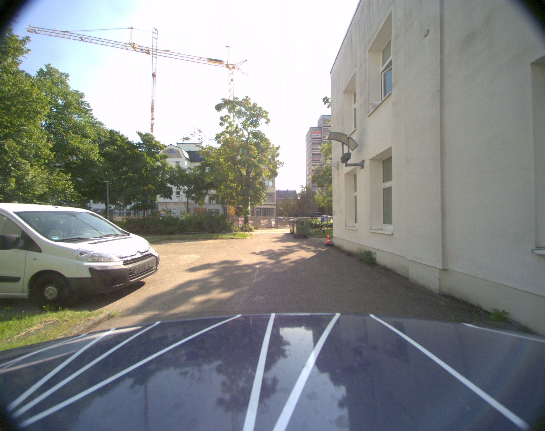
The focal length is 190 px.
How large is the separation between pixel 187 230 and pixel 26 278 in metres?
15.7

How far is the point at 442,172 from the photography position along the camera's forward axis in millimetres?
3329

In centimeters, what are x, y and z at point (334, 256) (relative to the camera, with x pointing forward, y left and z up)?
(837, -267, -169)

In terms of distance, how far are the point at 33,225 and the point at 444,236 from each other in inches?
291

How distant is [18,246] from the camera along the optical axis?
317cm

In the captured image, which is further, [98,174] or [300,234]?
[98,174]

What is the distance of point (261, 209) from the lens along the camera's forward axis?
168ft

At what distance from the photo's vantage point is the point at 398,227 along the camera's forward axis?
15.1ft

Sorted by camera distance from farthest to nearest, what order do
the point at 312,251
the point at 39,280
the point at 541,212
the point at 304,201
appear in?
the point at 304,201 > the point at 312,251 > the point at 39,280 > the point at 541,212

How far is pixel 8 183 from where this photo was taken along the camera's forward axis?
27.6ft

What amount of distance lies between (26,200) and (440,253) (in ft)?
51.6

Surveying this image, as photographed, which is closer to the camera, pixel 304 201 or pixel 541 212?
pixel 541 212

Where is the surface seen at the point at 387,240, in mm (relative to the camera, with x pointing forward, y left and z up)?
(5612, -3351, -676)

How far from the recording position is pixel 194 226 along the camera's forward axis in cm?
1857

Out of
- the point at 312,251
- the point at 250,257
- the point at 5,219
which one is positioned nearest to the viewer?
the point at 5,219

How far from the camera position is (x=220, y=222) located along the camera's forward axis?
19547mm

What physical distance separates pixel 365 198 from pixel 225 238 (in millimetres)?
9927

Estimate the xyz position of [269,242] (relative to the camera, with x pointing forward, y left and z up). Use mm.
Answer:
(11989, 238, -1576)

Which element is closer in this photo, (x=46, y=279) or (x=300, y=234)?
(x=46, y=279)

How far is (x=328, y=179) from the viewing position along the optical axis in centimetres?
2179

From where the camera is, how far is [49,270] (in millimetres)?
3123

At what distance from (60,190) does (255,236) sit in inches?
484

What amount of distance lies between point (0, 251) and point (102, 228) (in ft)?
5.79
